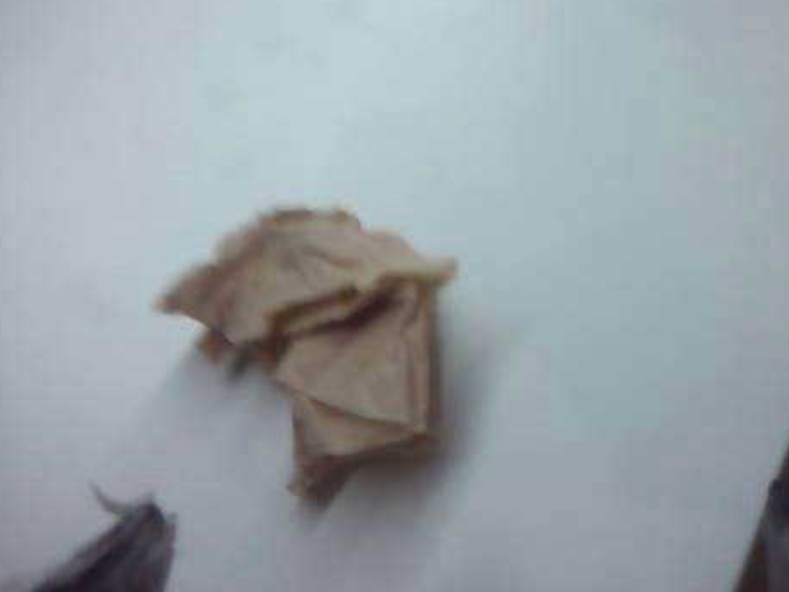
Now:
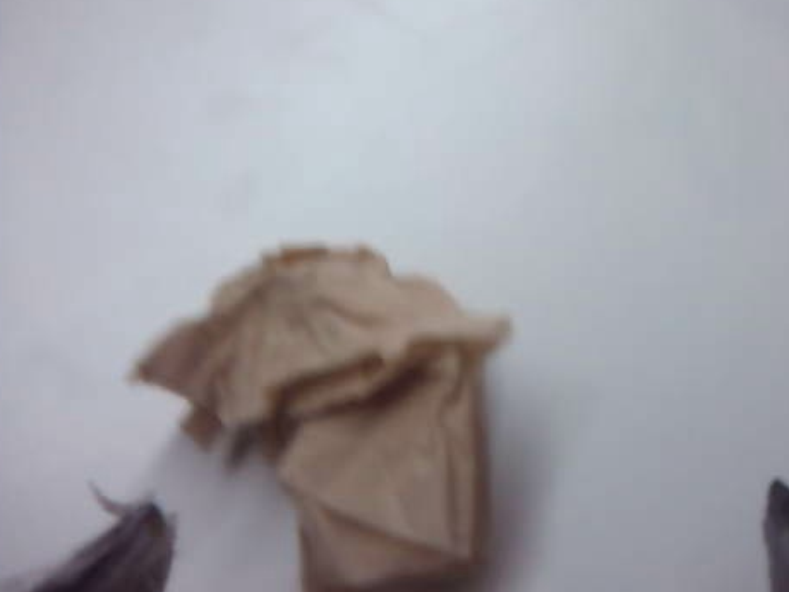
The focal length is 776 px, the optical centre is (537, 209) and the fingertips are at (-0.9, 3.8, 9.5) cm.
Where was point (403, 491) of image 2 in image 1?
[374, 386]
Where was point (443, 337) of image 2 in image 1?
[404, 274]
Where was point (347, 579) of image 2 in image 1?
[331, 450]
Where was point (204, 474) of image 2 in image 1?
[213, 382]
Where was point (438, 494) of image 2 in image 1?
[401, 387]
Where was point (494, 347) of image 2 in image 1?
[445, 282]
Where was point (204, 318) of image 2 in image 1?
[216, 262]
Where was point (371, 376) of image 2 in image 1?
[349, 303]
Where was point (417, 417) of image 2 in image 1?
[384, 333]
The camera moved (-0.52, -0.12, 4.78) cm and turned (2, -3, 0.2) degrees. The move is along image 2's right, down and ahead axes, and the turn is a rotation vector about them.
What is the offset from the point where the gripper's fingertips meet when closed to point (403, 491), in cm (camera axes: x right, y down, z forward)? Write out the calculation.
In image 1: (374, 386)
Lens distortion: small
Corrected for the turn = (374, 386) rotated by (-2, 3, -0.2) degrees = (415, 413)
Shift in y = 413 - 491 = -78 px
Pixels from centre = 413 - 209 = 204 px
Depth = (focal length * move down - pixels from centre * move ahead) / shift = (776 * (-0.12) - 204 * 4.78) / (-78) = (-93.12 - 975.12) / (-78) = -1068.24 / (-78) = 13.7 cm
Right of the camera = (x - centre x) * depth / focal length = (403 - 537) * 13.7 / 776 = -2.4 cm
Down from the camera = (y - centre y) * depth / focal length = (491 - 209) * 13.7 / 776 = 5.0 cm
From the fingertips = (right, down, depth) - fingertips = (-2.4, 5.0, 13.7) - (-0.9, 3.8, 9.5) = (-1.5, 1.2, 4.2) cm
Between the fingers? no
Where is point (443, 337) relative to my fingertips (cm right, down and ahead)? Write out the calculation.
In image 1: (404, 274)
Lens distortion: small
Corrected for the turn = (404, 274) rotated by (-2, 3, -0.2) degrees = (445, 301)
Shift in y = 301 - 337 = -36 px
Pixels from centre = 301 - 209 = 92 px
Depth = (focal length * move down - pixels from centre * move ahead) / shift = (776 * (-0.12) - 92 * 4.78) / (-36) = (-93.12 - 439.76) / (-36) = -532.88 / (-36) = 14.8 cm
Right of the camera = (x - centre x) * depth / focal length = (443 - 537) * 14.8 / 776 = -1.8 cm
Down from the camera = (y - centre y) * depth / focal length = (337 - 209) * 14.8 / 776 = 2.4 cm
From the fingertips = (right, down, depth) - fingertips = (-1.8, 2.4, 14.8) - (-0.9, 3.8, 9.5) = (-0.9, -1.4, 5.3) cm
Between the fingers? no
